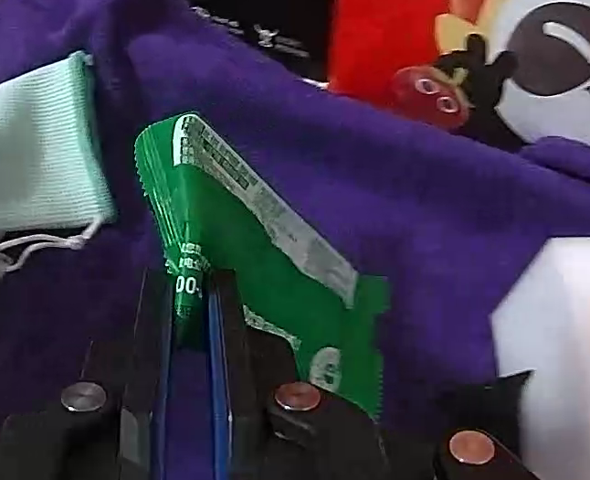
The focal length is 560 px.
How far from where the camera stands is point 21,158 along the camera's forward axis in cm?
18.8

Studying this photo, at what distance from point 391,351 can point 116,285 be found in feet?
0.317

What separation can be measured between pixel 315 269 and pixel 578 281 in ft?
0.252

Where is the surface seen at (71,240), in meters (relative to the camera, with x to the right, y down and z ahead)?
(-0.076, 0.001, 0.183)

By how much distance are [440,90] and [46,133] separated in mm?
153

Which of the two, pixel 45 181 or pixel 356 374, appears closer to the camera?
pixel 356 374

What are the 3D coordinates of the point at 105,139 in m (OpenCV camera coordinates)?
(-0.074, -0.039, 0.209)

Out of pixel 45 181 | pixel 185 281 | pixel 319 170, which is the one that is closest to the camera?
pixel 185 281

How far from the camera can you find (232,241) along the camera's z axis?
0.128m

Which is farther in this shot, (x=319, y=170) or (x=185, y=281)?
(x=319, y=170)

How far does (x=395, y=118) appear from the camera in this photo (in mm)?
195

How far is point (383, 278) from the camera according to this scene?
7.45 inches

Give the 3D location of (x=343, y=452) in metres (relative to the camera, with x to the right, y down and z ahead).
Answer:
(0.008, 0.030, 0.076)

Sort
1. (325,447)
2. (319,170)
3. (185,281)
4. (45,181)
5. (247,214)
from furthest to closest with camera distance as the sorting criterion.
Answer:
1. (319,170)
2. (45,181)
3. (247,214)
4. (185,281)
5. (325,447)

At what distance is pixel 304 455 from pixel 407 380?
0.108 metres

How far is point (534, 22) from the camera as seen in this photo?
168 mm

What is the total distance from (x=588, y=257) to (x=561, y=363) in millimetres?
31

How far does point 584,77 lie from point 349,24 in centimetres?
9.4

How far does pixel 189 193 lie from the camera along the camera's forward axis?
0.118 m

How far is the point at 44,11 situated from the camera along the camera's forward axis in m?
0.217

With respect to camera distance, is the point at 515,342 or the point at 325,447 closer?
the point at 325,447

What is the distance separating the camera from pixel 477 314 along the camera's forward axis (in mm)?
193

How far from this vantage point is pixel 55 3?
0.220 m
